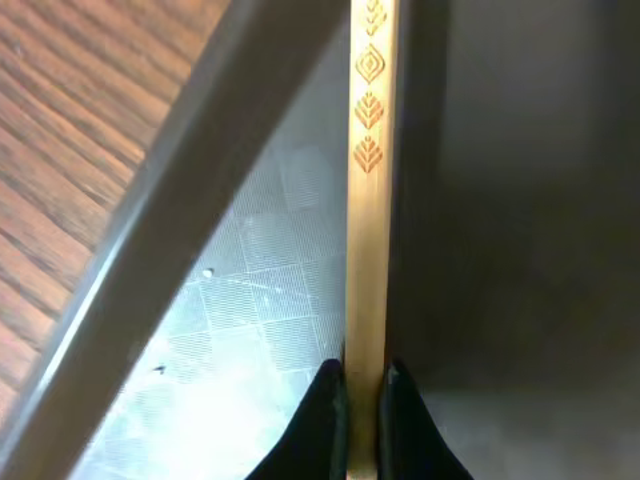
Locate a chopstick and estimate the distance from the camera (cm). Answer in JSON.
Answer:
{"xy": [370, 200], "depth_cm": 7.7}

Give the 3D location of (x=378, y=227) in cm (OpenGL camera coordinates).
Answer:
(1.1, 0.2, -7.8)

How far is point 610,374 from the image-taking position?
92 millimetres

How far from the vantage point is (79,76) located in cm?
10.6

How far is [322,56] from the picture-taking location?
9.3 centimetres

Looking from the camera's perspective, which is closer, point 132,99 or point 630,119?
point 630,119

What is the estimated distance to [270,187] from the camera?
0.329 feet

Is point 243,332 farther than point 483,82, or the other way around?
point 243,332

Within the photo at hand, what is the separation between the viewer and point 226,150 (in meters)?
0.100

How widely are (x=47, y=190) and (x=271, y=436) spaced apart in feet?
0.272

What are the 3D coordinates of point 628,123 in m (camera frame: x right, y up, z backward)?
(0.063, 0.024, -0.083)

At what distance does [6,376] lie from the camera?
124mm

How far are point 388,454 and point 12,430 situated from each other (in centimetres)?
11.7

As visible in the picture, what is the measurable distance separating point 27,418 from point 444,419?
0.112 m

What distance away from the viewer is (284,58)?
0.310ft

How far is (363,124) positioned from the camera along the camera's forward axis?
7.4cm

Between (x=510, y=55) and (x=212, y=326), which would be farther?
(x=212, y=326)

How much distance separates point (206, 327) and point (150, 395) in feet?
0.083
